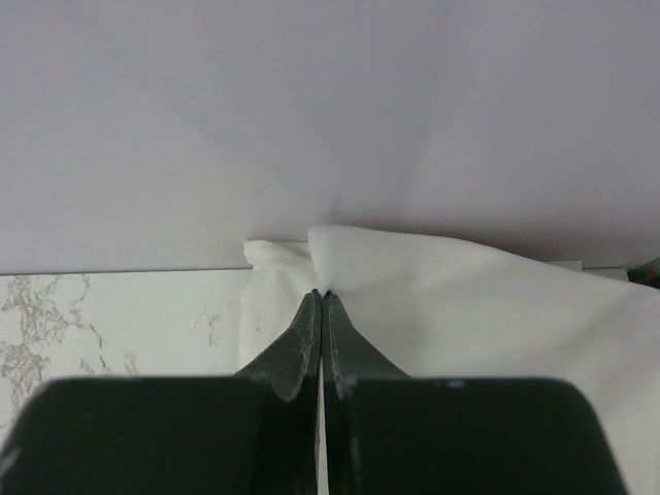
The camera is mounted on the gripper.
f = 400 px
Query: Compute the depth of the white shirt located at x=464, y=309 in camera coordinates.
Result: around 8 in
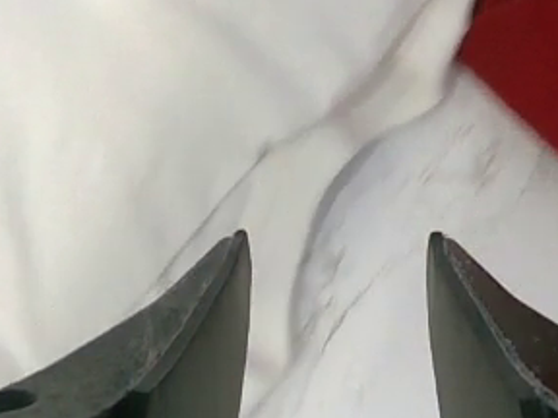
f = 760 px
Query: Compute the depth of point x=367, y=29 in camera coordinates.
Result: around 12 in
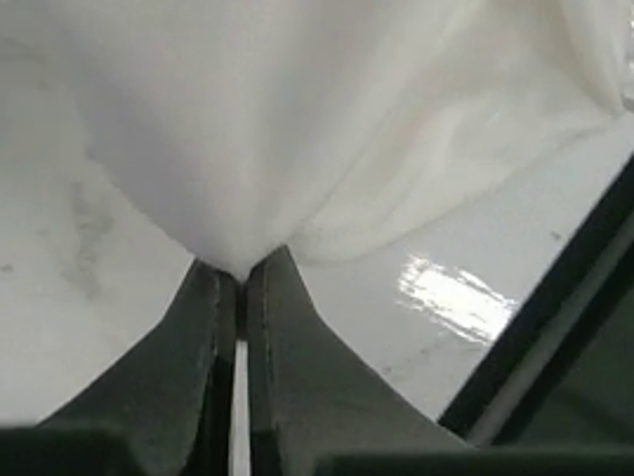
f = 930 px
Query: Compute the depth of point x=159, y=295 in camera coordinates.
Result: around 11 in
